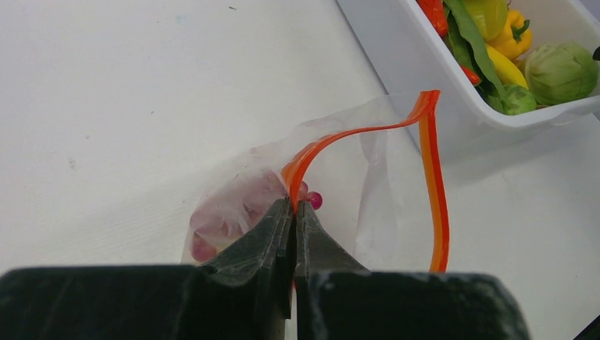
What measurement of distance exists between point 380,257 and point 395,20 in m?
0.31

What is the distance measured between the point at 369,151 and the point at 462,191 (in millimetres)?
148

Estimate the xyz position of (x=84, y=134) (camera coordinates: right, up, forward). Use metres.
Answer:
(-0.247, 0.041, 0.388)

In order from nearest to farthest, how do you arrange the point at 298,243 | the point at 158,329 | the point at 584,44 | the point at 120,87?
the point at 158,329, the point at 298,243, the point at 120,87, the point at 584,44

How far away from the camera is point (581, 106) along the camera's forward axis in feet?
1.28

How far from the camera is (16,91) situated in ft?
1.29

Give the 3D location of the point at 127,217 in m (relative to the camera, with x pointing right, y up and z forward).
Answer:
(-0.182, -0.050, 0.359)

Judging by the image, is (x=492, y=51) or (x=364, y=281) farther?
(x=492, y=51)

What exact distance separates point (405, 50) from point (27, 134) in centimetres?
45.8

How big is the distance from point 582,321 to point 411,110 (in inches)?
13.93

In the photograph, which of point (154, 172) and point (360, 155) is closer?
point (154, 172)

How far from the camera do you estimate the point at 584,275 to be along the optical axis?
0.46 metres

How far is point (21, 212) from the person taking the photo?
1.110ft

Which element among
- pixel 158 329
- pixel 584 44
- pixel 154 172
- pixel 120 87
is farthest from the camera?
pixel 584 44

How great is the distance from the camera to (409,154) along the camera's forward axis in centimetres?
48.2

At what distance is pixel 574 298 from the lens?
1.447 ft

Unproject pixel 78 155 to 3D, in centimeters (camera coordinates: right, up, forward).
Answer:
(-24.6, 1.6, 37.5)

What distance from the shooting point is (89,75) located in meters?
0.42

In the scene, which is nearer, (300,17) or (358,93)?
(358,93)

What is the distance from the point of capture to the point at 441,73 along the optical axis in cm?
38.7

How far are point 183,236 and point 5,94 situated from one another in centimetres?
26.4

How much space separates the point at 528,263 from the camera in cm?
44.8

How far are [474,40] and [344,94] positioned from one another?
0.18 meters
